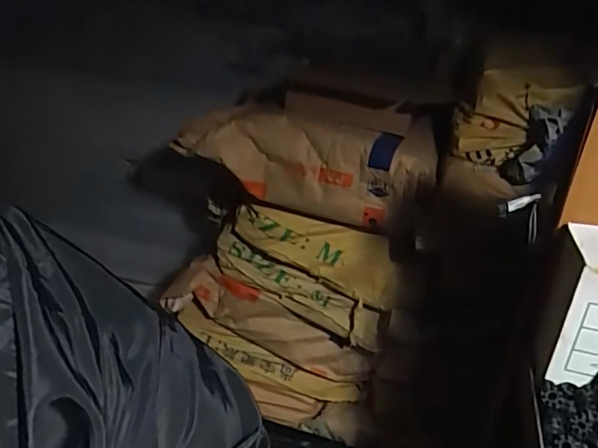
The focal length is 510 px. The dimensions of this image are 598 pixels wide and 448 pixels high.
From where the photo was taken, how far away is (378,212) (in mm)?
1033

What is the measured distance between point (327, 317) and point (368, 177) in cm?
37.5

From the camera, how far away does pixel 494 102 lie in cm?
95.6

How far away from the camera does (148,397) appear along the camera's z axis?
26.6cm

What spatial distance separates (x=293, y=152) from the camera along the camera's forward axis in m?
1.038

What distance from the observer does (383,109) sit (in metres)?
1.024

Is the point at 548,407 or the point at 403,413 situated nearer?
the point at 548,407

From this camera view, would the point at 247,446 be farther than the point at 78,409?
Yes

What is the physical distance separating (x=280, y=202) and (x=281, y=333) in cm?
38.7

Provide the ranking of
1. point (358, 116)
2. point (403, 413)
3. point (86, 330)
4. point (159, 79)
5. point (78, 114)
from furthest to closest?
1. point (78, 114)
2. point (159, 79)
3. point (403, 413)
4. point (358, 116)
5. point (86, 330)

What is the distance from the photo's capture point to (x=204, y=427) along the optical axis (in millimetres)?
291

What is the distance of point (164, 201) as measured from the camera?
5.918 feet

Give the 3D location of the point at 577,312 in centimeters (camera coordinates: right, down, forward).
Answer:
(25.7, 8.2, 46.3)

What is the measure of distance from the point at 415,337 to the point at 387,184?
34.7 centimetres

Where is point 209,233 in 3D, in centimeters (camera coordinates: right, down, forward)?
(-30.5, 3.4, 176.7)

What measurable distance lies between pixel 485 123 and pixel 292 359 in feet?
2.482

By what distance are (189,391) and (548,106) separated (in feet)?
2.920

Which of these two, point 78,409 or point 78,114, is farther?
point 78,114

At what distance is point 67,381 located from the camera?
20.5 centimetres

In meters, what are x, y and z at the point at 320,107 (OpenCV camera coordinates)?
(0.047, -0.253, 1.111)

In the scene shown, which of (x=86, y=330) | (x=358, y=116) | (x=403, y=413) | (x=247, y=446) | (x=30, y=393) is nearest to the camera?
(x=30, y=393)

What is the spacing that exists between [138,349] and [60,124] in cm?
172.0

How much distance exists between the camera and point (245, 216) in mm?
1171
